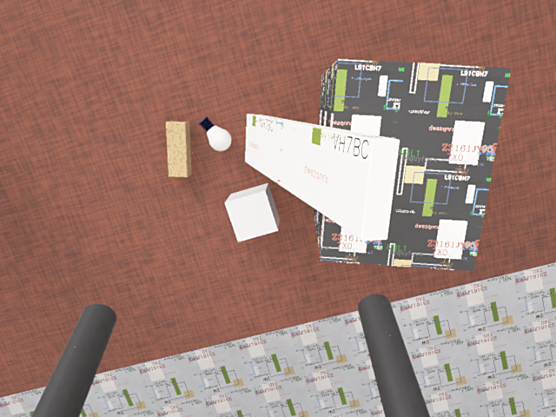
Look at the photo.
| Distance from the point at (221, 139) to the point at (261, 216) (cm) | 8.7 centimeters |
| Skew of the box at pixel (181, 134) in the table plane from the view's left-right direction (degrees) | 89° |
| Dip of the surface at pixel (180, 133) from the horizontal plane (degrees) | 1° |
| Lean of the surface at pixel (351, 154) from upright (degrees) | 20° |
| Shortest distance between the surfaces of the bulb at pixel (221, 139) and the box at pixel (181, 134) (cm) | 1.2 centimeters |
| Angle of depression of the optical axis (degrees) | 76° |
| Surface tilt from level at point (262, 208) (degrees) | 0° |
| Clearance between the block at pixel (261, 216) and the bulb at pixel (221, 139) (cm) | 4.7 centimeters |
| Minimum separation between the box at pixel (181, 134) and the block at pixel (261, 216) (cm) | 4.7 centimeters |
